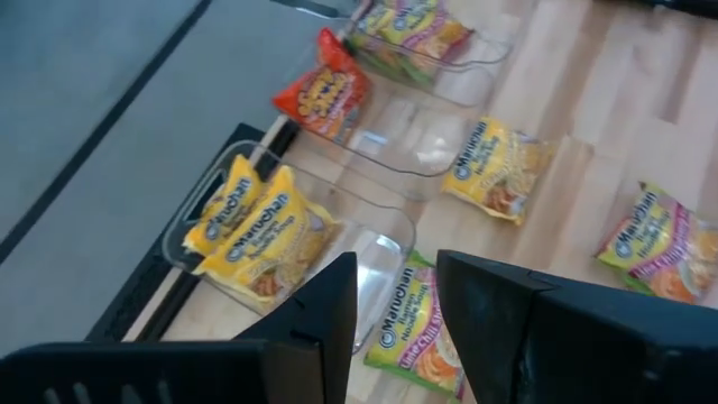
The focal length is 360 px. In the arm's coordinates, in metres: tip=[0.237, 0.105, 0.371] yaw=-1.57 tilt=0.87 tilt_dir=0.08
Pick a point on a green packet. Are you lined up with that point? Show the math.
Green packet: pixel (412, 352)
Spot straight below the gripper: (403, 372)
Gap right in the picture ~ 0.011 m
Gap up in the picture ~ 0.020 m
Picture right, in the arm's axes = (cos(yaw), sin(yaw)) = (cos(-1.57), sin(-1.57)) = (0.001, -1.000)
Picture up, in the arm's axes = (-sin(yaw), cos(yaw)) = (1.000, 0.001)
Move = gap right * picture right + gap up * picture up = 0.011 * (0.001, -1.000) + 0.020 * (1.000, 0.001) = (0.020, -0.011) m
Target = tip + move = (0.237, 0.105) + (0.020, -0.011) = (0.257, 0.094) m
Distance to move = sqrt(0.020**2 + (-0.011)**2) = 0.023 m
Lined up (within 0.02 m)? 0.023 >= 0.02, so no
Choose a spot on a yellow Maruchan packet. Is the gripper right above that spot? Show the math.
Yellow Maruchan packet: pixel (505, 157)
Spot straight below the gripper: (403, 372)
Gap right in the picture ~ 0.149 m
Gap up in the picture ~ 0.252 m
Picture right, in the arm's axes = (cos(yaw), sin(yaw)) = (cos(-1.57), sin(-1.57)) = (0.001, -1.000)
Picture up, in the arm's axes = (-sin(yaw), cos(yaw)) = (1.000, 0.001)
Move = gap right * picture right + gap up * picture up = 0.149 * (0.001, -1.000) + 0.252 * (1.000, 0.001) = (0.252, -0.149) m
Target = tip + move = (0.237, 0.105) + (0.252, -0.149) = (0.489, -0.044) m
Distance to move = sqrt(0.252**2 + (-0.149)**2) = 0.293 m
Lined up (within 0.02 m)? 0.293 >= 0.02, so no
